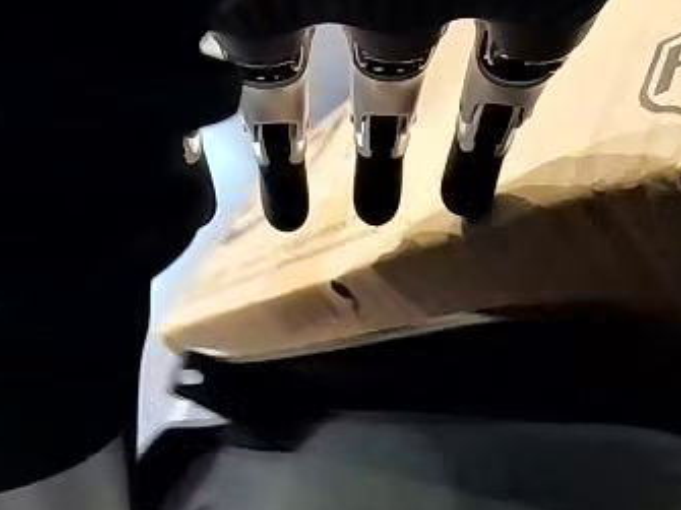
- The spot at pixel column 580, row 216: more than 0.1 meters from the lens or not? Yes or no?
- Yes
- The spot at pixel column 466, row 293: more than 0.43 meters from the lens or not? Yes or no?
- No
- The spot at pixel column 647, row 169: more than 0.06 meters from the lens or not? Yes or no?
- Yes
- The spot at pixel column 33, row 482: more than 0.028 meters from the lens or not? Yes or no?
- Yes
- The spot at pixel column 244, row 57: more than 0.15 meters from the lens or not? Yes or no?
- No
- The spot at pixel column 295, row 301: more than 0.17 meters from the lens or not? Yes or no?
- Yes
